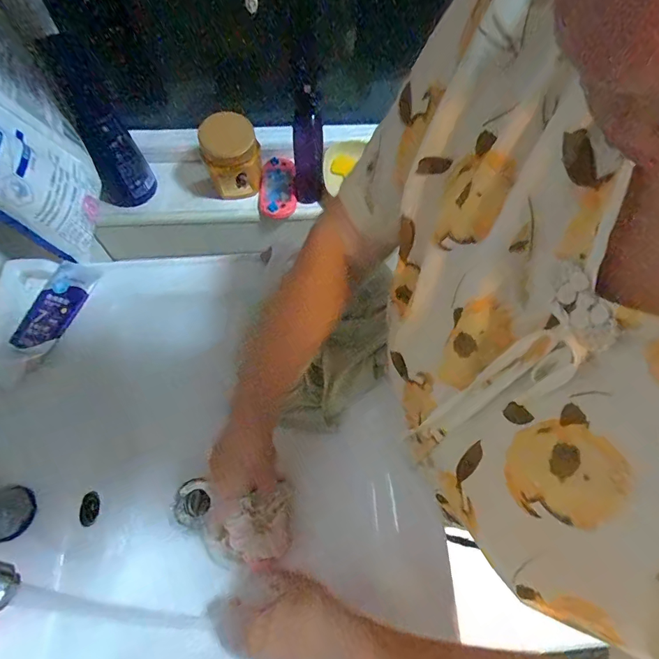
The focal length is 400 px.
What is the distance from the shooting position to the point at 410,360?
338mm

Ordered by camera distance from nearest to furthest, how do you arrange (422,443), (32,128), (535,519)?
(535,519)
(422,443)
(32,128)

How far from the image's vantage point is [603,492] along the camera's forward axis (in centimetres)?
21.3

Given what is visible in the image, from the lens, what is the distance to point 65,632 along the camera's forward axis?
39.7 centimetres

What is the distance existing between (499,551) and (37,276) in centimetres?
58.3

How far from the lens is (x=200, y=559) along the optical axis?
493 millimetres

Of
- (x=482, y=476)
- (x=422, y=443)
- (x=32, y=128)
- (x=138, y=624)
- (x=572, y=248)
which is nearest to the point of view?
(x=572, y=248)

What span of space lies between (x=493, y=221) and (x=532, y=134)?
0.161 ft

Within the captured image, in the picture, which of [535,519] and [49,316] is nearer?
[535,519]

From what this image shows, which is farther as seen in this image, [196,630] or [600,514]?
[196,630]

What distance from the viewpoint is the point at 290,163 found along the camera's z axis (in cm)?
73.8

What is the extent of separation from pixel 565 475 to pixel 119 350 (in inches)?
19.40

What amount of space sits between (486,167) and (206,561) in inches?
20.45

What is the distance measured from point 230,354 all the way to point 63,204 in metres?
0.271

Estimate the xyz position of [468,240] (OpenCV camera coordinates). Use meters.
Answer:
(0.088, -0.057, 0.256)

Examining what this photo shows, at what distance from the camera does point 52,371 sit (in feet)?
1.563

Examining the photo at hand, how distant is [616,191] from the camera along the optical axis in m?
0.182

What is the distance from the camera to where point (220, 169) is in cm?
65.8

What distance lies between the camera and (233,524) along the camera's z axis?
0.491m

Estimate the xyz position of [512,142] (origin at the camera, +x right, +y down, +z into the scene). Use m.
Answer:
(0.097, -0.100, 0.214)

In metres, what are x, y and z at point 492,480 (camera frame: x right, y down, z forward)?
(0.111, 0.103, 0.274)

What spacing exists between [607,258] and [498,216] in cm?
6.5

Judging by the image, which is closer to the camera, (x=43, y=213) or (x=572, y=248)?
(x=572, y=248)
